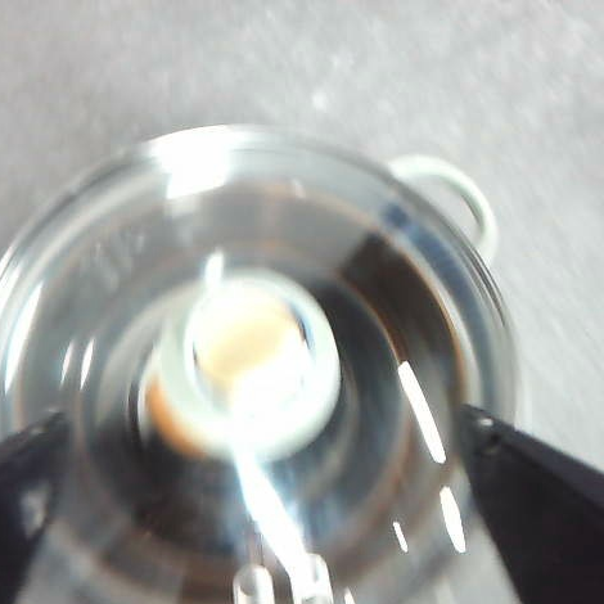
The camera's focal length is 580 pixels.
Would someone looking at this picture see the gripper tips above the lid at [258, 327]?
no
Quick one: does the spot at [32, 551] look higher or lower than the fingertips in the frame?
lower
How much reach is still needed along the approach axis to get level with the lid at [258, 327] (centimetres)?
8.7
